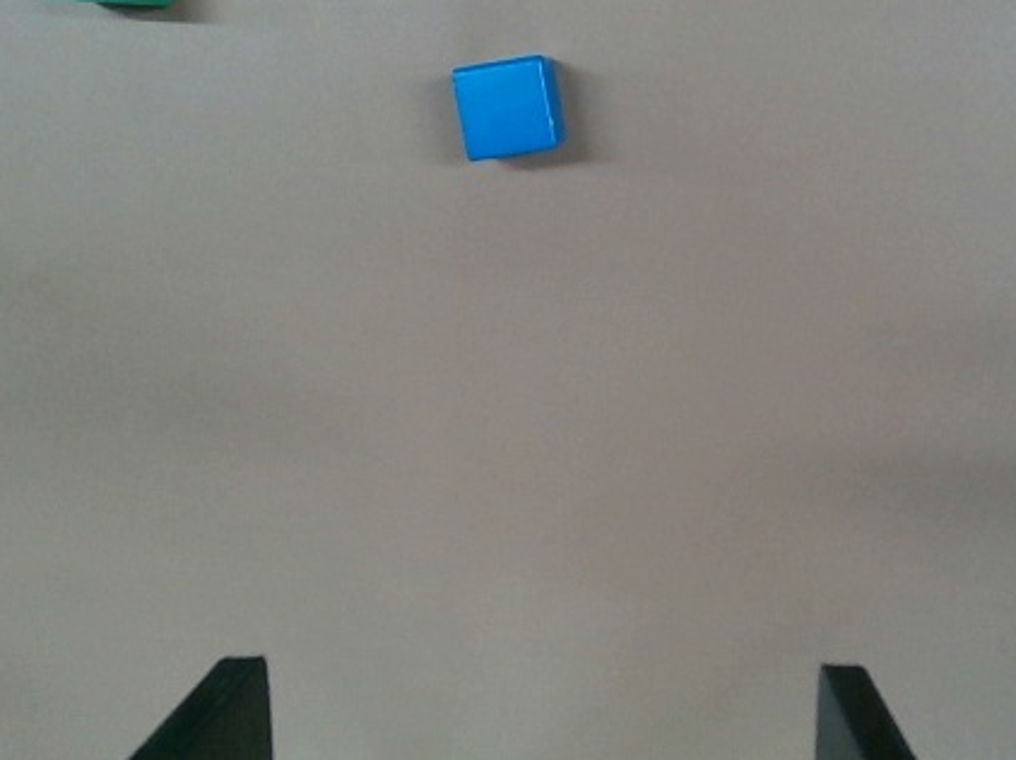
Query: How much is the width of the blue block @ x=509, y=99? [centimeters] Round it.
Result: about 5cm
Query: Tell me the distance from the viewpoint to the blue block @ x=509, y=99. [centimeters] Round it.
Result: about 50cm
